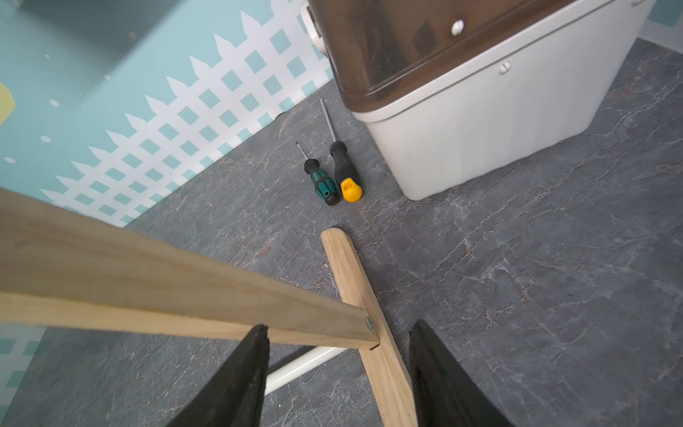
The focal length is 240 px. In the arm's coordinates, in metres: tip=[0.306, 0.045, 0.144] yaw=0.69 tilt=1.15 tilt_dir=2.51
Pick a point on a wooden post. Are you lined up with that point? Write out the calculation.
Wooden post: at (385, 367)
Spot straight below the gripper: (417, 368)
Offset right in the picture ≈ -0.023 m
Offset up in the picture ≈ 0.001 m
Picture right, in the arm's axes = (cos(yaw), sin(yaw)) = (cos(0.69), sin(0.69)) = (0.771, 0.637)
Picture up, in the arm's axes = (-sin(yaw), cos(yaw)) = (-0.637, 0.771)
Move = offset right × picture right + offset up × picture up = -0.023 × (0.771, 0.637) + 0.001 × (-0.637, 0.771) = (-0.018, -0.014) m
Target = tip + move = (0.306, 0.045) + (-0.018, -0.014) = (0.288, 0.031) m
Distance to move = √((-0.018)² + (-0.014)²) = 0.023 m
Lined up (within 0.02 m)? 0.023 ≥ 0.02, so no
